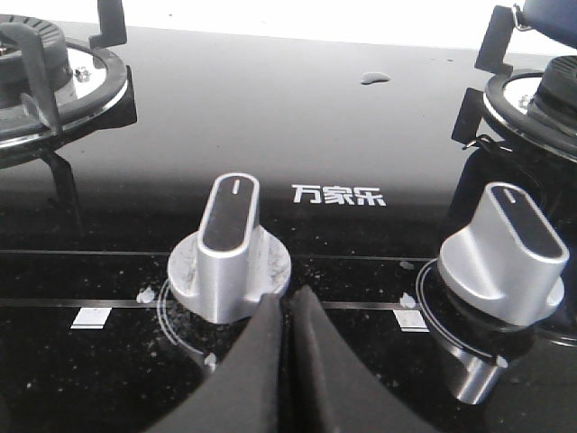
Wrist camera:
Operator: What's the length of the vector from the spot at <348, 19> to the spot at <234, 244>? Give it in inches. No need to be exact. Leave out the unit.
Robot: 18
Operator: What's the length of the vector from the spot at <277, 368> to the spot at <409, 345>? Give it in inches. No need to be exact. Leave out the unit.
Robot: 4
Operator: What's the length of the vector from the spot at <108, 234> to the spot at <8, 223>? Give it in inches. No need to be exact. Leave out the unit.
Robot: 2
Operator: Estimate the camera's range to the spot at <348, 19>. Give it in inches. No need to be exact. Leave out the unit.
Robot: 21
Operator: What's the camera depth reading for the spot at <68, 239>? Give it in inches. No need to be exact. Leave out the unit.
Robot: 8
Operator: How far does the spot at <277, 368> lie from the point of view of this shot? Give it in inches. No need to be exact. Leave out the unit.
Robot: 3
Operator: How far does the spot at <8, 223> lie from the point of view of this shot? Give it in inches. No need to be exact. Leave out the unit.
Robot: 8
